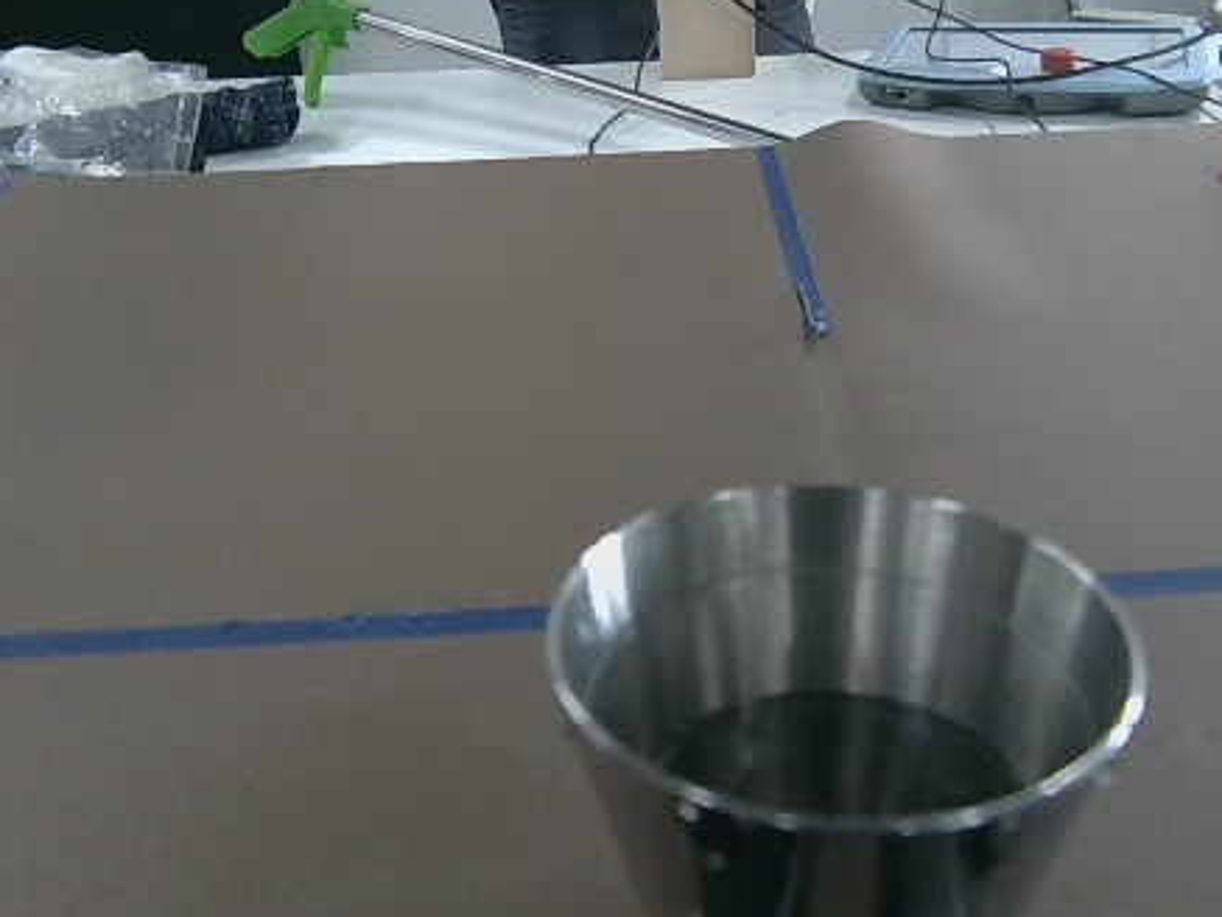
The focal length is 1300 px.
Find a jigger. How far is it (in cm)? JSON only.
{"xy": [848, 705], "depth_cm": 23.3}
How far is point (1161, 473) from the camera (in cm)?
37.6
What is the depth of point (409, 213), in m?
0.61
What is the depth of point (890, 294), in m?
0.50
